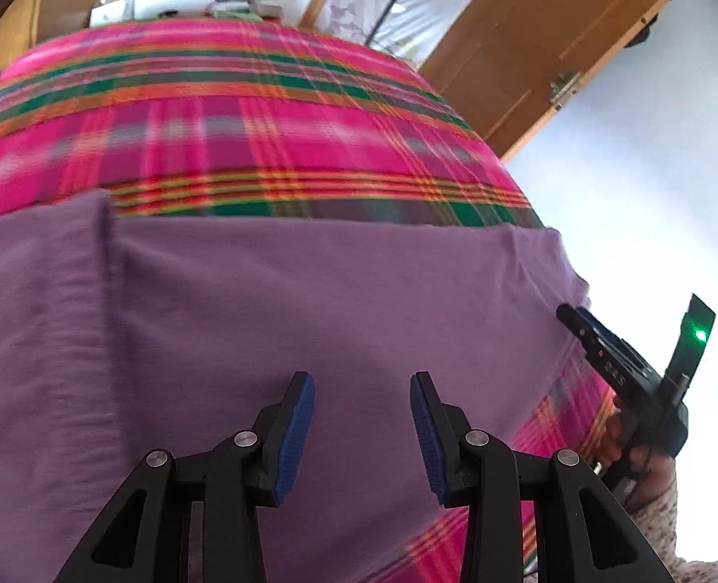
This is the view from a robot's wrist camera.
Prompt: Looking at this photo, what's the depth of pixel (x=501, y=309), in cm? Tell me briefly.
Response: Pixel (x=501, y=309) lies at roughly 21.7 cm from the camera.

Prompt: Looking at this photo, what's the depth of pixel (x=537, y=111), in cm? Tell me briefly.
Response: Pixel (x=537, y=111) lies at roughly 84.6 cm from the camera.

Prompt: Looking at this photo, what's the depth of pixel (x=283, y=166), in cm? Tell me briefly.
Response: Pixel (x=283, y=166) lies at roughly 20.0 cm from the camera.

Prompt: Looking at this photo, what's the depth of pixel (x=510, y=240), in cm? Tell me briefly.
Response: Pixel (x=510, y=240) lies at roughly 26.2 cm from the camera.

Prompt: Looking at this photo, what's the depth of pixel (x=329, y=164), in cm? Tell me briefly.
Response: Pixel (x=329, y=164) lies at roughly 22.2 cm from the camera.

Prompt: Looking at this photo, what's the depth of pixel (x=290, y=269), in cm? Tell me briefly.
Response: Pixel (x=290, y=269) lies at roughly 15.1 cm from the camera.

